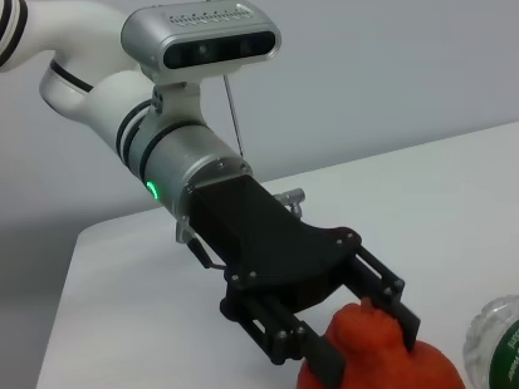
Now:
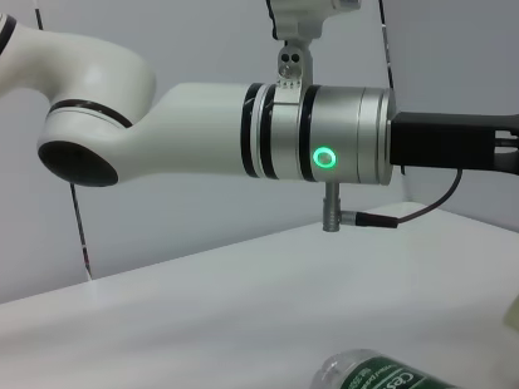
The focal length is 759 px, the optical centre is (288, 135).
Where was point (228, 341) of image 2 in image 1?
[382, 261]
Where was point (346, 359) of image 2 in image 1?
[509, 306]
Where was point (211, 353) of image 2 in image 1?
hidden
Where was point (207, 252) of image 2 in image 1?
[363, 160]
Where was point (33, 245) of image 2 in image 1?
hidden
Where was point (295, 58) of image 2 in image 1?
moved
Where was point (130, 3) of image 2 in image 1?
out of view
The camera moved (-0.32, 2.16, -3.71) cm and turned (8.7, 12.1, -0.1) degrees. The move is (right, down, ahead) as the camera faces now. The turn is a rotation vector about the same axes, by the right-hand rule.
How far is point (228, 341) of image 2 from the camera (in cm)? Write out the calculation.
Same point in image 1: (382, 261)
Lens distortion: small
With the camera's turn undone = (382, 261) rotated by (-8.7, -12.1, 0.1) degrees = (221, 383)
Parallax in y = 383 − 341 = 42 px
Pixels from centre = 383 − 135 = 248 px
Depth = (focal length × move down − pixels from centre × move ahead) ÷ parallax = (759 × 2.16 − 248 × (-3.71)) ÷ 42 = (1639.44 − (-920.08)) ÷ 42 = 2559.52 ÷ 42 = 60.9 cm
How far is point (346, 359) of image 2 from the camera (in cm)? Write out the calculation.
Same point in image 1: (509, 306)
Lens distortion: small
With the camera's turn undone = (509, 306) rotated by (-8.7, -12.1, 0.1) degrees = (348, 424)
Parallax in y = 424 − 359 = 65 px
Pixels from centre = 424 − 135 = 289 px
Depth = (focal length × move down − pixels from centre × move ahead) ÷ parallax = (759 × 2.16 − 289 × (-3.71)) ÷ 65 = (1639.44 − (-1072.19)) ÷ 65 = 2711.63 ÷ 65 = 41.7 cm
